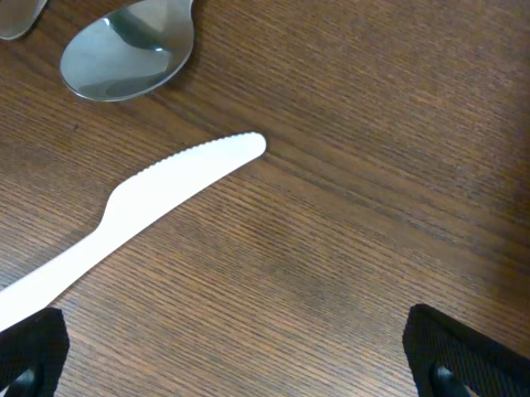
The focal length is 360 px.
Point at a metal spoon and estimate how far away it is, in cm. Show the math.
Location: (128, 53)
Edges: (63, 76), (193, 29)
Size in the image = √((193 - 63)² + (76 - 29)²) = 138 px
Real size ≈ 5.9 cm
Depth = focal length × real size / size in the image = 360 × 5.9 / 138 = 15.4 cm
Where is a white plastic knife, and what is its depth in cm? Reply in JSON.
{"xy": [165, 185], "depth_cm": 16.0}
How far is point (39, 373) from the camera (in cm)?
8.3
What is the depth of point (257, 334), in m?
0.159
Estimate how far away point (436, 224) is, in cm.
16.1
